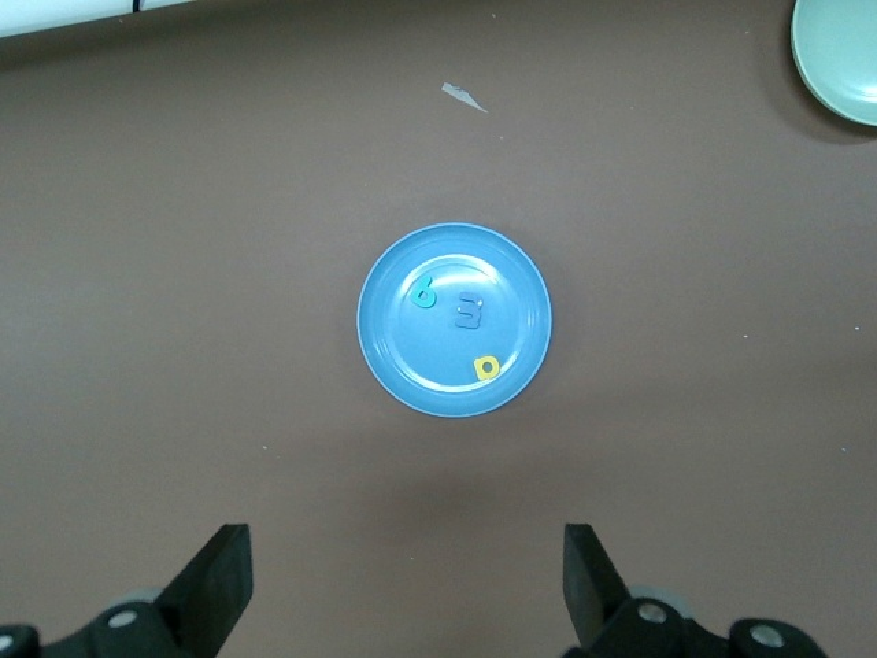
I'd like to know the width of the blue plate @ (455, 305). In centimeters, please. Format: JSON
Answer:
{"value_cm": 19.6}
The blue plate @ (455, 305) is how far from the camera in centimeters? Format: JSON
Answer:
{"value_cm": 55.4}
